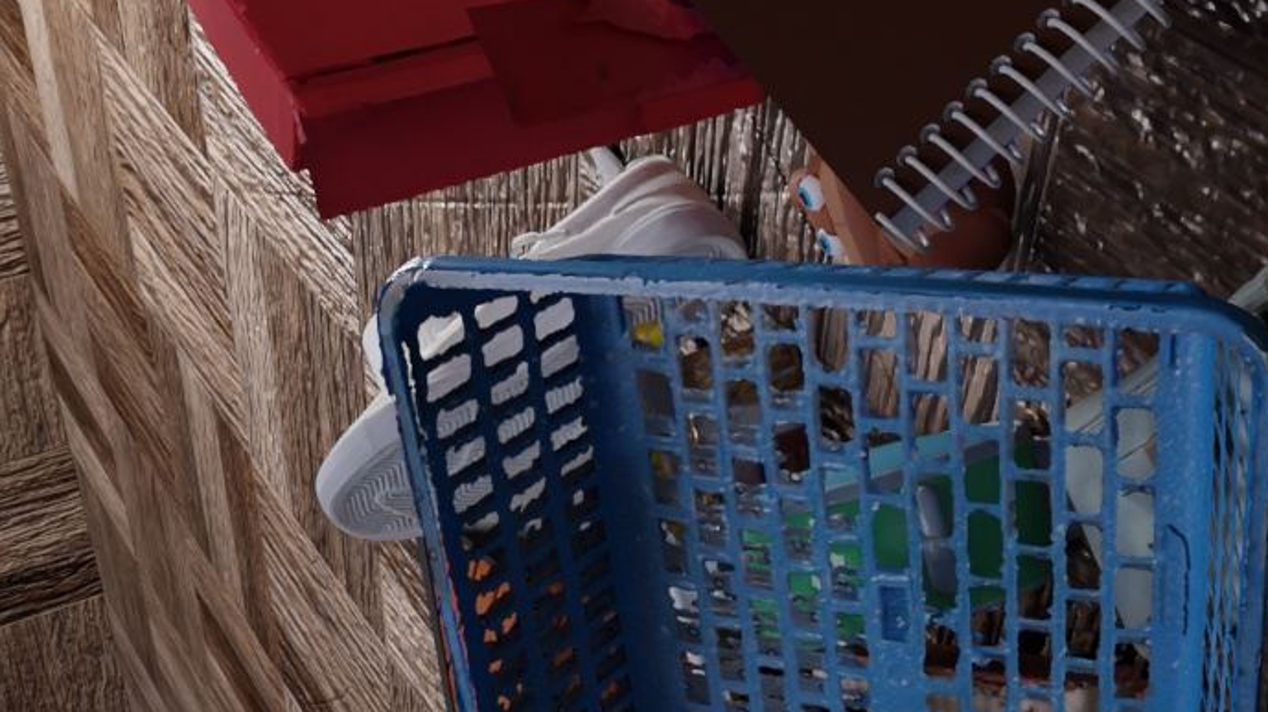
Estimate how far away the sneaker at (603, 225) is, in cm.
82.3
